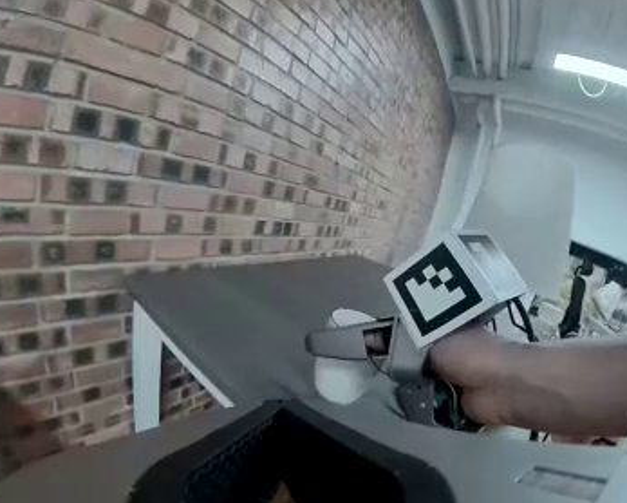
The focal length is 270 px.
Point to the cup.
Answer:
(344, 364)

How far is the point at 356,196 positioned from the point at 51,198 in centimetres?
117.5

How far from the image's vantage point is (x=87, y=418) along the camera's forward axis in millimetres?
472

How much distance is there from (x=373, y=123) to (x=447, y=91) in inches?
67.17

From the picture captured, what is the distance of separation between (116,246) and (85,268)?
76 millimetres

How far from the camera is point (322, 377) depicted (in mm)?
299

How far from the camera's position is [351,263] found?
1219 millimetres

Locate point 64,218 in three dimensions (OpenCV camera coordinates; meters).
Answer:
(-0.434, -0.062, 0.358)

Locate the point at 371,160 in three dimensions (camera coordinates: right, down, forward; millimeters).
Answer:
(289, -444, 1305)

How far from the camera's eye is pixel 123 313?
50.9 centimetres

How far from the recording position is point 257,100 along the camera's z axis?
25.19 inches

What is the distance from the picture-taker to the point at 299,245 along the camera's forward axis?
1.01 meters

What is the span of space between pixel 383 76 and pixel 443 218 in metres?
2.25

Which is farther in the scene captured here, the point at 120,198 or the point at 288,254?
the point at 288,254

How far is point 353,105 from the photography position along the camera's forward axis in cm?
102.4

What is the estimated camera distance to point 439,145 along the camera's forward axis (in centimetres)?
249.9

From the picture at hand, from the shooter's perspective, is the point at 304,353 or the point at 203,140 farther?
the point at 203,140

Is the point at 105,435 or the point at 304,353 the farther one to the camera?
the point at 105,435
